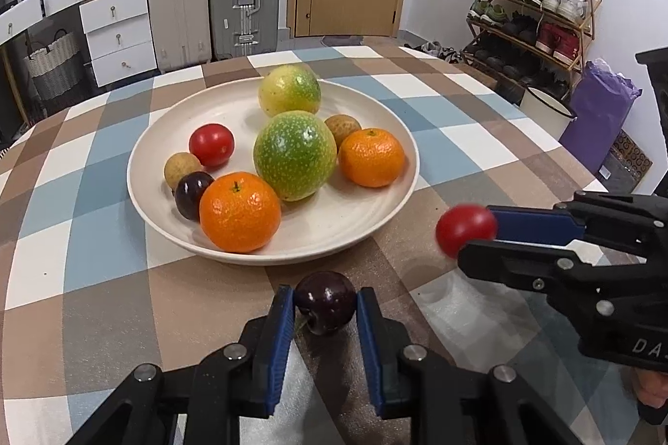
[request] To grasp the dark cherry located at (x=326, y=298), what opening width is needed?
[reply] 2.4 centimeters
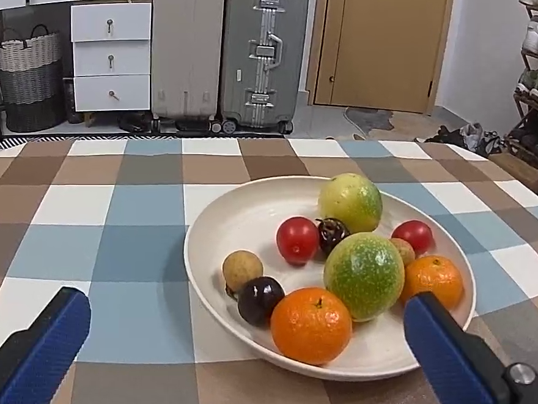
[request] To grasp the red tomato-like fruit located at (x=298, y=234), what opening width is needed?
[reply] 2.9 centimeters
